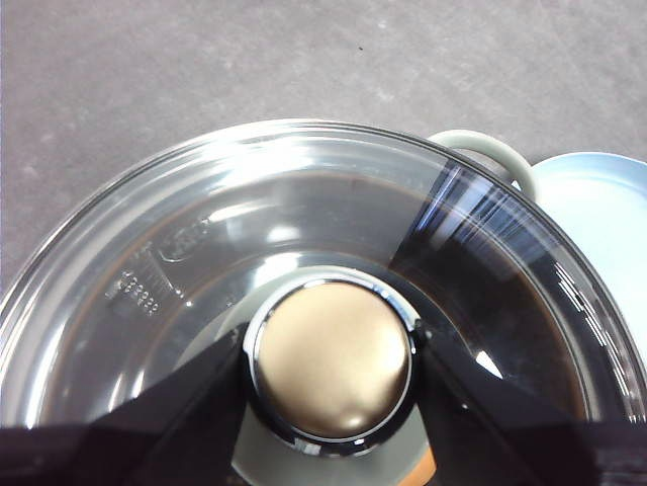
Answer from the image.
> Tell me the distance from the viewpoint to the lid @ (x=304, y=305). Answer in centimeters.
10.9
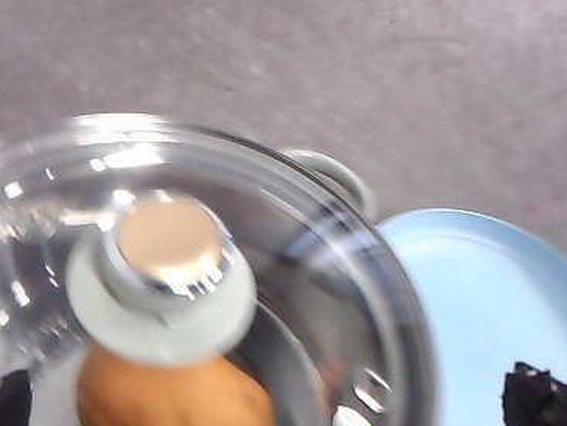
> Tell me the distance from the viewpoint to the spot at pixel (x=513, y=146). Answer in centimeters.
65.6
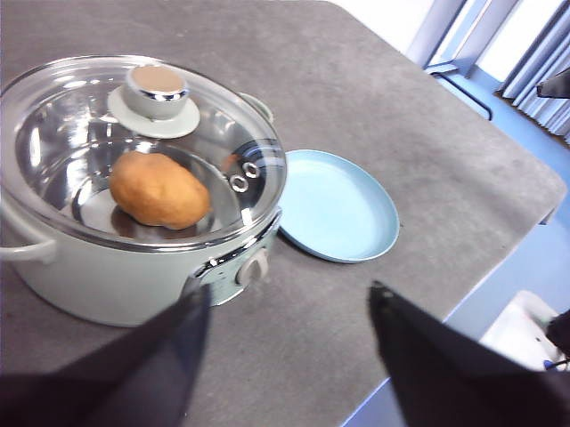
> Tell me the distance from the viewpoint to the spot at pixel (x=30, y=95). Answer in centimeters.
33.2
